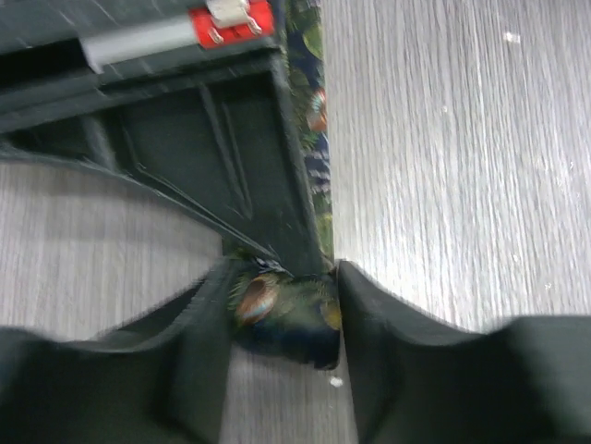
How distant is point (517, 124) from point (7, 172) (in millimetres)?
235

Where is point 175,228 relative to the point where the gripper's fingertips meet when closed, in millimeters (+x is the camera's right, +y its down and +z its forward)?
(-49, -16, 9)

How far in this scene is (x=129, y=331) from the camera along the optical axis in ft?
0.246

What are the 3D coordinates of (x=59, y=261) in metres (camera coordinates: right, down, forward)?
(-0.102, 0.016, 0.155)

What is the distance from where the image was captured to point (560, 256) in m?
0.160

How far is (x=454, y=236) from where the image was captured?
0.525ft

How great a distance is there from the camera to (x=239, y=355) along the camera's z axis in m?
0.150

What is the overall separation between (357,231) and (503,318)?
0.073 m

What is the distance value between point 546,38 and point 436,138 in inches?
3.14

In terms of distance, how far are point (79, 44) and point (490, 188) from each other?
0.537 feet

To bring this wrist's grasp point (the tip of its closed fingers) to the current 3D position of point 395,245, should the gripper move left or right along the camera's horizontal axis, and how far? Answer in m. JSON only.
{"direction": "right", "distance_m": 0.047}

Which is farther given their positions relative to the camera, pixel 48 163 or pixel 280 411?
pixel 280 411

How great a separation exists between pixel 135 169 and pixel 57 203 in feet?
0.232

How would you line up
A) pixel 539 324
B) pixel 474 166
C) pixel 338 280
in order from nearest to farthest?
pixel 539 324
pixel 338 280
pixel 474 166

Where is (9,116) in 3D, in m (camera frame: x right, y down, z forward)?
(-0.078, -0.029, 0.097)

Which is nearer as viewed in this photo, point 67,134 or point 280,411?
point 67,134

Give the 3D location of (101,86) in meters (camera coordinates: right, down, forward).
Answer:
(-0.051, -0.036, 0.094)

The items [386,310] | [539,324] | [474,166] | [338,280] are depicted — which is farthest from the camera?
[474,166]

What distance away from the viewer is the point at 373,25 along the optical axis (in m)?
0.177

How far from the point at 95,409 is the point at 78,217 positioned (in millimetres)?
133

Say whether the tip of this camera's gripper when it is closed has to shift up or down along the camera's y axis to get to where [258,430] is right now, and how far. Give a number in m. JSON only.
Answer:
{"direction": "down", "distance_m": 0.065}

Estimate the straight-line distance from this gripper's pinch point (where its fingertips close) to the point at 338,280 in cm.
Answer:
2.1

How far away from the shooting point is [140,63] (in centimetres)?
9.2

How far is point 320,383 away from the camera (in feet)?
0.488

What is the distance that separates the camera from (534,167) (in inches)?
6.54

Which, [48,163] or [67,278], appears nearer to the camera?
[48,163]

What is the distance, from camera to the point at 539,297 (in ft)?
0.513
